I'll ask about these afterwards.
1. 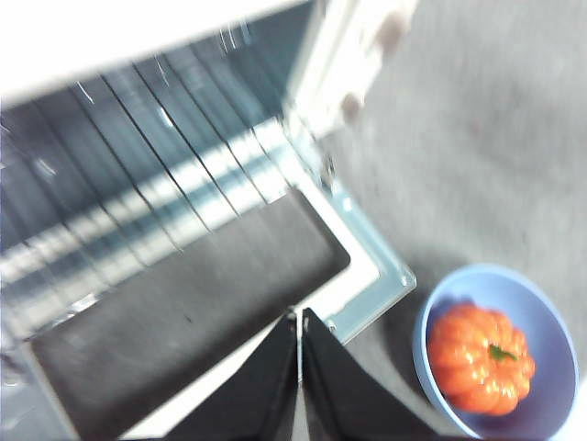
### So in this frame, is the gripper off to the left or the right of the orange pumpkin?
Left

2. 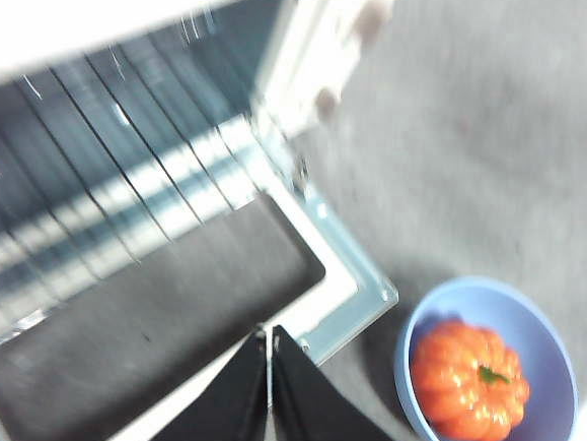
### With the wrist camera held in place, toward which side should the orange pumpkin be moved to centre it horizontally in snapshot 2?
Left

